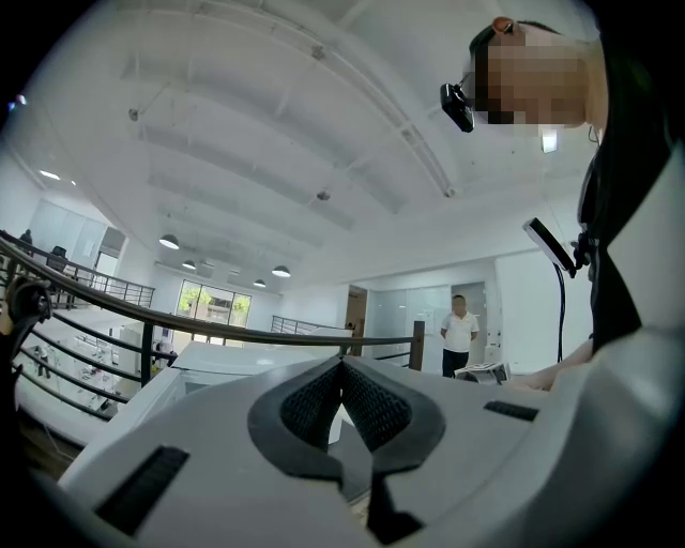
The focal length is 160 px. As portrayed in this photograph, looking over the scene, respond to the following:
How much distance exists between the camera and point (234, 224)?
12.780 ft

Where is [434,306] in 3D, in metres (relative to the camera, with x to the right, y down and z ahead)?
(2.388, 0.878, 3.884)

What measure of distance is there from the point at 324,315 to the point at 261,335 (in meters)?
3.68

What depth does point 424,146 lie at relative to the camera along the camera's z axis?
1652 mm

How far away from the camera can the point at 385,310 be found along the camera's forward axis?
4.77 m

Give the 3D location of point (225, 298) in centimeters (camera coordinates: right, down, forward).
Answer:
(-431.0, 90.8, 513.4)

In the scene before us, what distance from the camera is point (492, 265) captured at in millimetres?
2945

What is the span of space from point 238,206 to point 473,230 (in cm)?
495.2

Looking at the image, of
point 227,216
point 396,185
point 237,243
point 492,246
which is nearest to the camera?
point 492,246

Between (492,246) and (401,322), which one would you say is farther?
(401,322)

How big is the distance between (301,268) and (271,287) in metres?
1.72

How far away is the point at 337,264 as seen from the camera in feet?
13.68

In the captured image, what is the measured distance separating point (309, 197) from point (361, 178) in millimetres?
1236

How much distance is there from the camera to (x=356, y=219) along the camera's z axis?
392.0cm

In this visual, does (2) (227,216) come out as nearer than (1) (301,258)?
Yes

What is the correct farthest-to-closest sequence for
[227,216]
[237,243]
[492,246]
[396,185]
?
[237,243]
[227,216]
[396,185]
[492,246]

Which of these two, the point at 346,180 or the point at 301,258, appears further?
the point at 301,258

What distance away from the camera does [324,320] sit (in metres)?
4.55

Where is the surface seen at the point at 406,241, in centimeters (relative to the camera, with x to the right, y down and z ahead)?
(121.5, -61.8, 296.9)

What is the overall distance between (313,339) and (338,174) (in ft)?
8.79

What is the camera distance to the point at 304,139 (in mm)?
1954

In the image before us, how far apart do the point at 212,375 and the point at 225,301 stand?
6.34 m

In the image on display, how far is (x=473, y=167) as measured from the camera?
1811 millimetres
